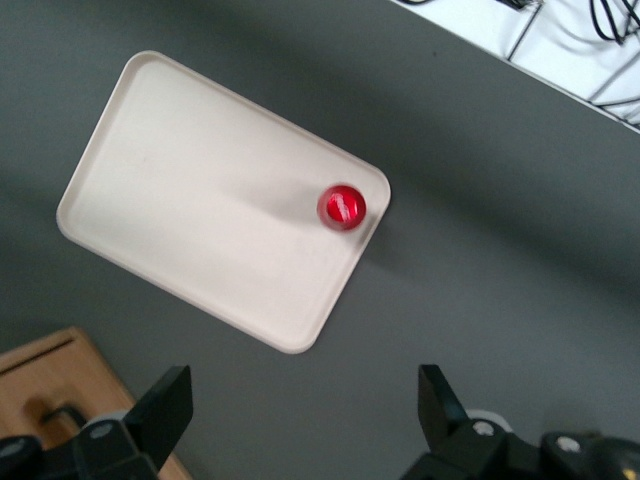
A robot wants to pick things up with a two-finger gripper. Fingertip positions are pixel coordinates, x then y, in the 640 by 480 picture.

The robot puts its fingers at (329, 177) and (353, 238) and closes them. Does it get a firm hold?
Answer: Yes

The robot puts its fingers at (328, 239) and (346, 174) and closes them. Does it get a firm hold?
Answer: Yes

